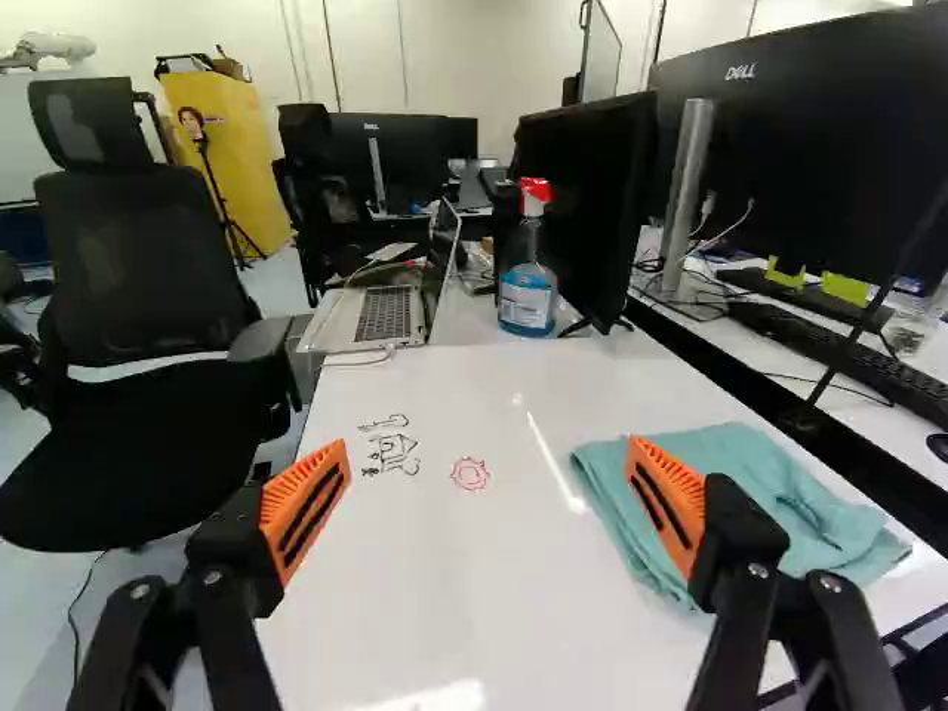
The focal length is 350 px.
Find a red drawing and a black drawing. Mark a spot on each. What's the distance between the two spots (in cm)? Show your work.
Red drawing: at (470, 473), depth ≈ 39.3 cm
Black drawing: at (394, 452), depth ≈ 41.8 cm
Offset across the image ≈ 9.2 cm
Depth offset = 41.8 - 39.3 = 2.5 cm
Straight-line distance = sqrt(offset across the image^2 + depth offset^2) = sqrt(9.2^2 + 2.5^2) = 9.5 cm
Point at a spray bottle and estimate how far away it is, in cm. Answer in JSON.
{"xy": [526, 283], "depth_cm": 63.0}
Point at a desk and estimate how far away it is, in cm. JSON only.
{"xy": [446, 593], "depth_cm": 28.5}
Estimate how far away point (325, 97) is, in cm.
451.9
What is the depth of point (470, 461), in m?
0.408
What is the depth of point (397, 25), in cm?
436.9
